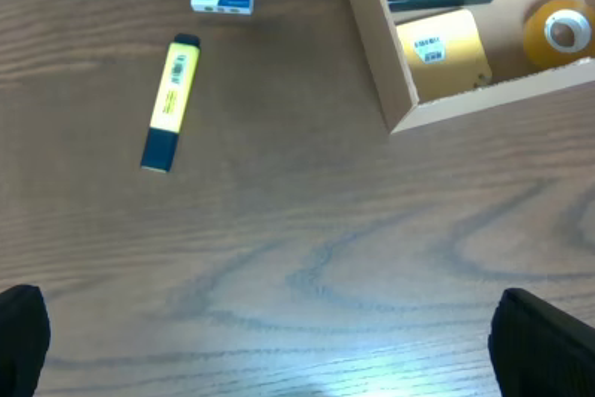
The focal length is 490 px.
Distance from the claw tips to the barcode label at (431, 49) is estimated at 33.8 centimetres.
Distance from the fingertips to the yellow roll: 38.5 centimetres.
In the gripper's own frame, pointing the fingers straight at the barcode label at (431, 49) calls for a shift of 13.3 centimetres to the right and 3.2 centimetres down.
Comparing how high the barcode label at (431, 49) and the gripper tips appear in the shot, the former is higher.
